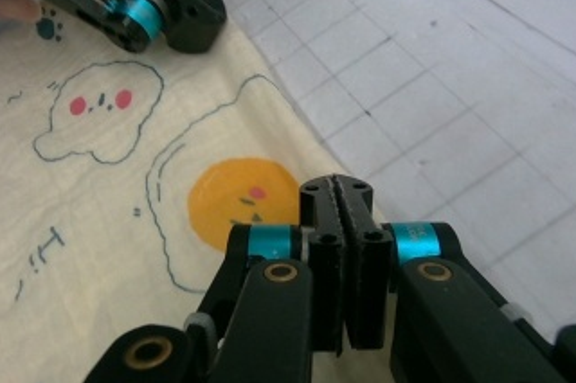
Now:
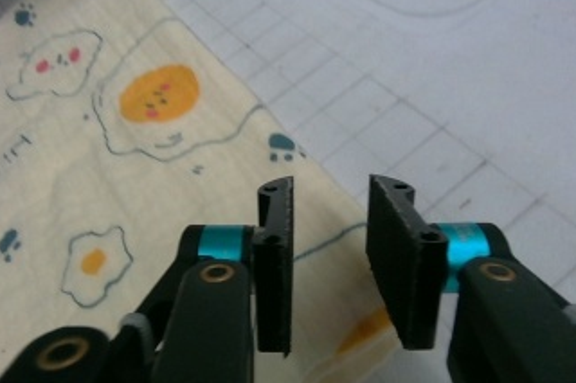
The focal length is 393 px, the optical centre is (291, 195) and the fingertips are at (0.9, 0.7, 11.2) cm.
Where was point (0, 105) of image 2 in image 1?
[26, 162]
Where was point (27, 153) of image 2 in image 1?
[60, 262]
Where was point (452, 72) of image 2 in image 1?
out of view
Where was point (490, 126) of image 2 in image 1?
out of view
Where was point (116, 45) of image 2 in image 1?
[183, 100]
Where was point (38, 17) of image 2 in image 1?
[66, 28]
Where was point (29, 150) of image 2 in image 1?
[62, 255]
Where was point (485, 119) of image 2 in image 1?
out of view
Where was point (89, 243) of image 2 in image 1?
out of view
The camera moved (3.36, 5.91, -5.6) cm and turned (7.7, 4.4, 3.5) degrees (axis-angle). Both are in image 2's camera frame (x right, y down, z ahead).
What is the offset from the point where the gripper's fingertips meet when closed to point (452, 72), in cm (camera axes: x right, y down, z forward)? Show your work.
Match in image 1: out of view, so can't triangulate
Depth by eye: about 14.8 cm
Right of the camera = (x - centre x) * depth / focal length = (452 - 291) * 14.8 / 393 = 6.1 cm
Down from the camera = (y - centre y) * depth / focal length = (72 - 195) * 14.8 / 393 = -4.6 cm
From the fingertips = (right, down, depth) - fingertips = (6.1, -4.6, 14.8) - (0.9, 0.7, 11.2) = (5.2, -5.3, 3.6) cm
Between the fingers? no
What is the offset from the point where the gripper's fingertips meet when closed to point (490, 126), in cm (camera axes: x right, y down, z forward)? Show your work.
Match in image 1: out of view, so can't triangulate
Depth by eye: about 13.3 cm
Right of the camera = (x - centre x) * depth / focal length = (490 - 291) * 13.3 / 393 = 6.7 cm
Down from the camera = (y - centre y) * depth / focal length = (126 - 195) * 13.3 / 393 = -2.3 cm
From the fingertips = (right, down, depth) - fingertips = (6.7, -2.3, 13.3) - (0.9, 0.7, 11.2) = (5.8, -3.0, 2.1) cm
Between the fingers? no
